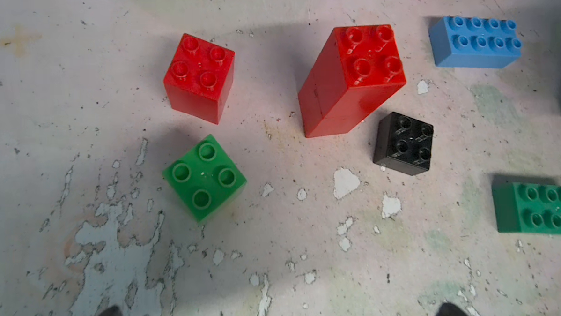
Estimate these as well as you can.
Query: Which gripper side, left or right, should face the long green brick near [546, 210] for a sideways push, as the camera sees it?
Result: right
Query: Told to pick the object farther left in the photo, which should the robot choose: the long green brick near [546, 210] or the small green brick near [204, 177]?
Result: the small green brick
